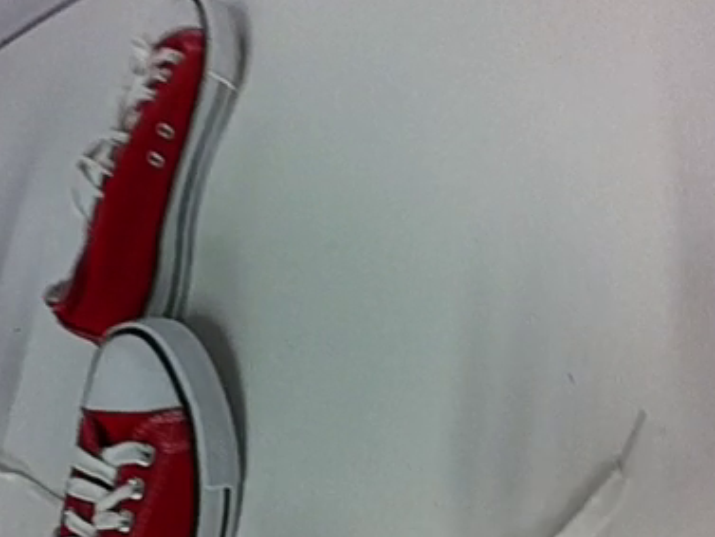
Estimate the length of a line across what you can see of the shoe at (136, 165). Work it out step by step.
Physical size ≈ 7.1 cm
Endpoints: (85, 152), (201, 182)
Size in the image = sqrt((201 - 85)^2 + (182 - 152)^2) = 120 px
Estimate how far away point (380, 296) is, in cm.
29.4
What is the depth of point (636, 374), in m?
0.221
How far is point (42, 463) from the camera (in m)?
0.400
